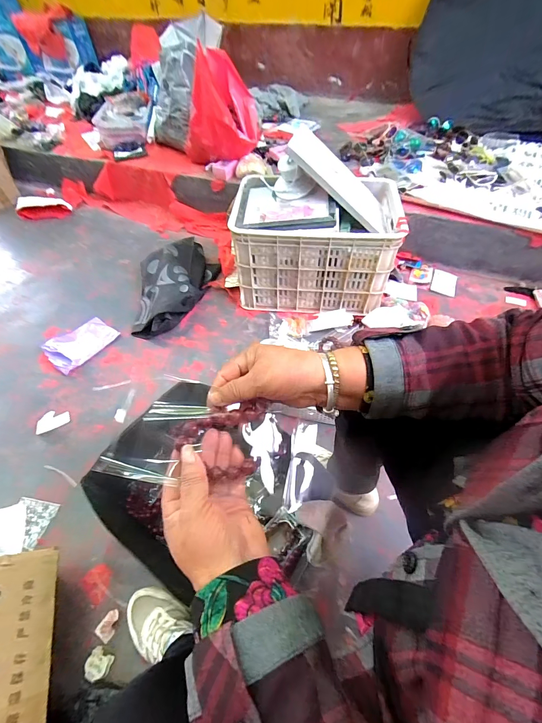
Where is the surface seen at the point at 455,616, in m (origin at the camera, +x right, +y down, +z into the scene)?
(0.111, 0.153, 0.186)

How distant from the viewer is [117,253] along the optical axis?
1416 millimetres

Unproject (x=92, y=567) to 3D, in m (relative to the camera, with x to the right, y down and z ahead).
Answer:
(-0.377, 0.436, 0.667)

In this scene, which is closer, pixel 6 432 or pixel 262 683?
pixel 262 683

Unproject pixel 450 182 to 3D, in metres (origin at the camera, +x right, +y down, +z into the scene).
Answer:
(0.716, -0.714, 1.287)

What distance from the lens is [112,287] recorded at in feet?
4.179

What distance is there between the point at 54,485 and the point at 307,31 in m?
2.560

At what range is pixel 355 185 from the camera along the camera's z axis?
99.3cm

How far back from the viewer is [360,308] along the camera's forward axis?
1097 millimetres

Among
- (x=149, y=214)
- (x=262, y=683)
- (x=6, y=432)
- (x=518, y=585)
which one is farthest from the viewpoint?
(x=149, y=214)

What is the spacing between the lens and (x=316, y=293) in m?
1.066

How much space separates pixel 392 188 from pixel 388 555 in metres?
1.093

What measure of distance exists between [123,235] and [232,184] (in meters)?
0.561

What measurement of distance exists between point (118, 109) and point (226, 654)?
2.273 metres

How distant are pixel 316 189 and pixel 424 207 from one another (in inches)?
20.53

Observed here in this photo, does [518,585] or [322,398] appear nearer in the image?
[518,585]

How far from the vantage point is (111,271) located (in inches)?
53.21

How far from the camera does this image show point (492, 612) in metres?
0.169

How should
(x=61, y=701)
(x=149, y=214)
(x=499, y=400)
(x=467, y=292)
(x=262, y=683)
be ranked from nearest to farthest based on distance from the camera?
(x=262, y=683)
(x=499, y=400)
(x=61, y=701)
(x=467, y=292)
(x=149, y=214)

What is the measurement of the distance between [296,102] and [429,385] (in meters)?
2.301

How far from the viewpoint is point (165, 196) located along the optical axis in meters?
1.571

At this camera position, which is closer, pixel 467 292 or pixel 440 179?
pixel 467 292

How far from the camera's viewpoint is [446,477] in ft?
1.500
